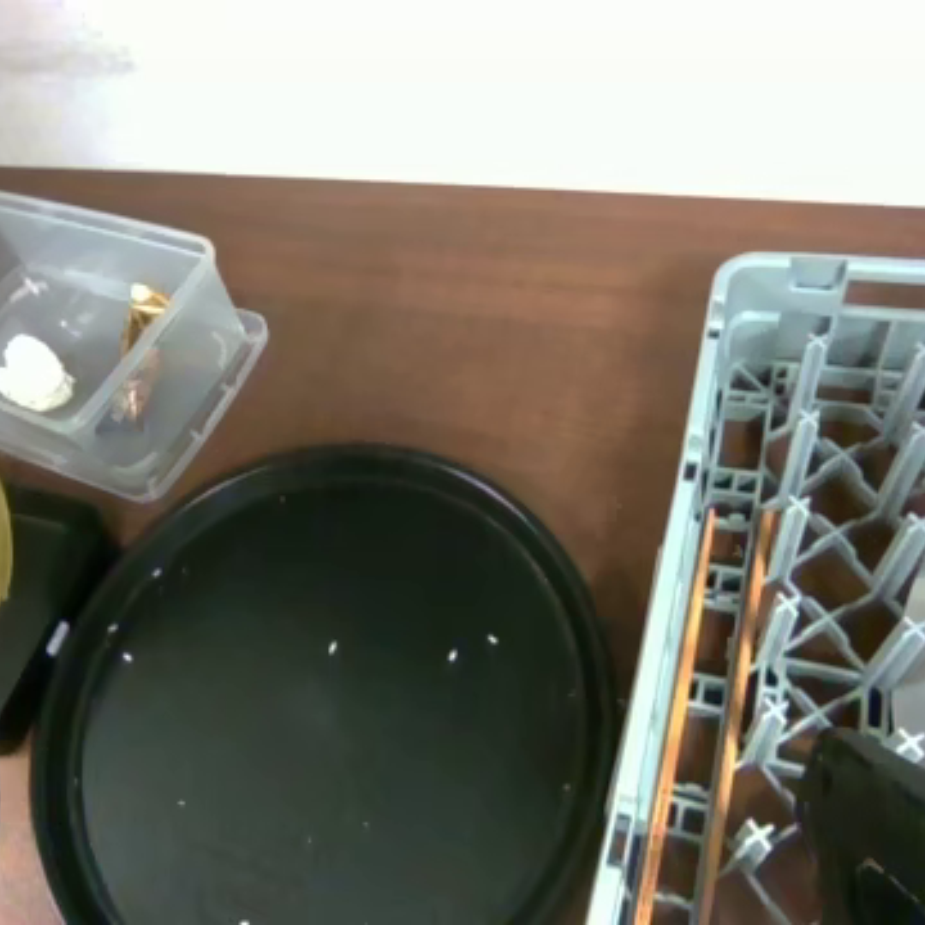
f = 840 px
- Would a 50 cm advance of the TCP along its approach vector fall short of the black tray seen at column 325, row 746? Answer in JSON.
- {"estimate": false}
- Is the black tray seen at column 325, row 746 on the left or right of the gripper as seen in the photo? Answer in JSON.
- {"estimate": "left"}
